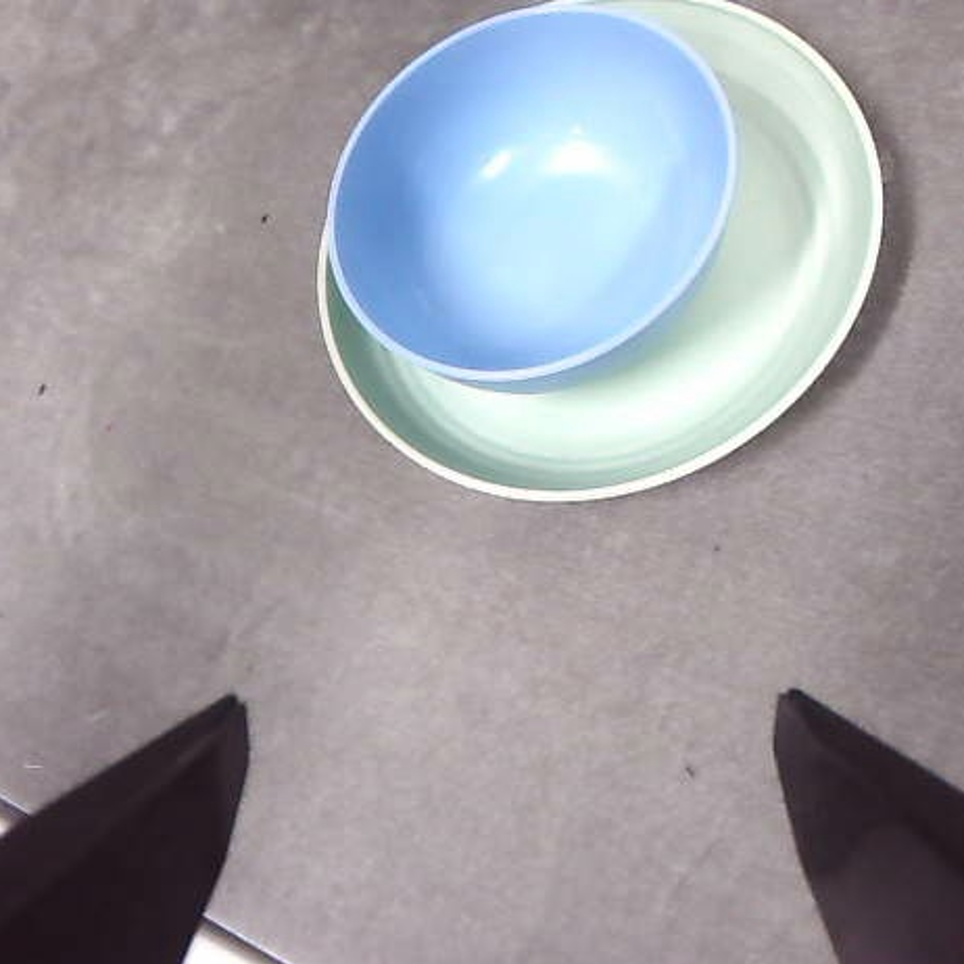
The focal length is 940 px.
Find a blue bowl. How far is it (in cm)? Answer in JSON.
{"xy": [528, 203], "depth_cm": 37.7}
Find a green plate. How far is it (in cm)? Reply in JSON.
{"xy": [770, 314], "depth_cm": 33.1}
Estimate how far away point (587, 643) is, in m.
0.317
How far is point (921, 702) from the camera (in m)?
0.284
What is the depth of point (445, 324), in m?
0.353
